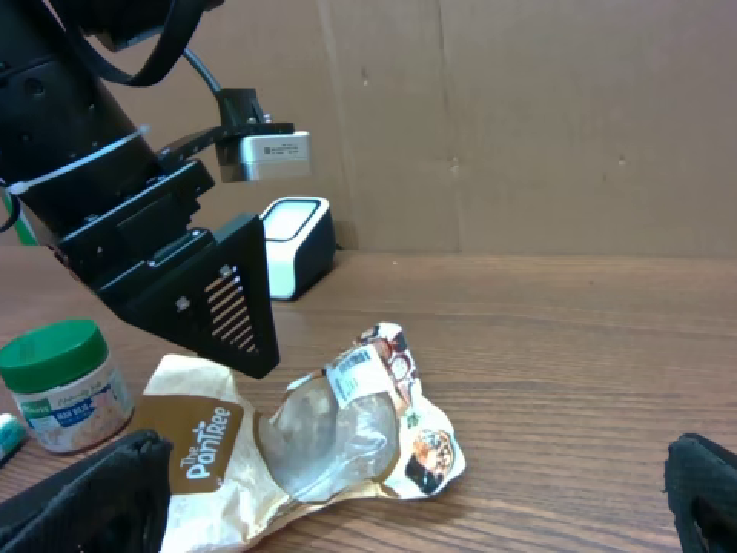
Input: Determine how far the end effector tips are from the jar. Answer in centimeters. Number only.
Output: 37.3
